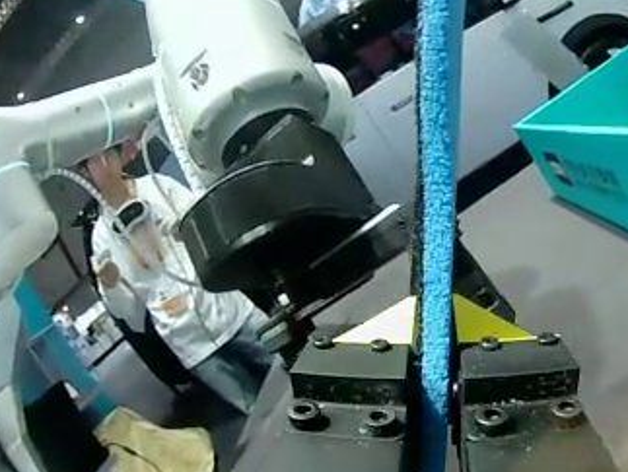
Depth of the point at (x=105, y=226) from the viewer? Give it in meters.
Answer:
approx. 1.524 meters
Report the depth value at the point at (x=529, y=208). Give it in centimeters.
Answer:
approx. 63.4 centimeters
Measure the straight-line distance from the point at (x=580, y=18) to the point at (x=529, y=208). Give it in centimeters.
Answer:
approx. 236.9 centimeters
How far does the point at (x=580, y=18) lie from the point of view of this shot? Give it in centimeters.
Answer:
approx. 201.6 centimeters
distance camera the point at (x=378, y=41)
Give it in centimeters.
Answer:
approx. 259.0 centimeters
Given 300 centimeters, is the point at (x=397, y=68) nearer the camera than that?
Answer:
yep
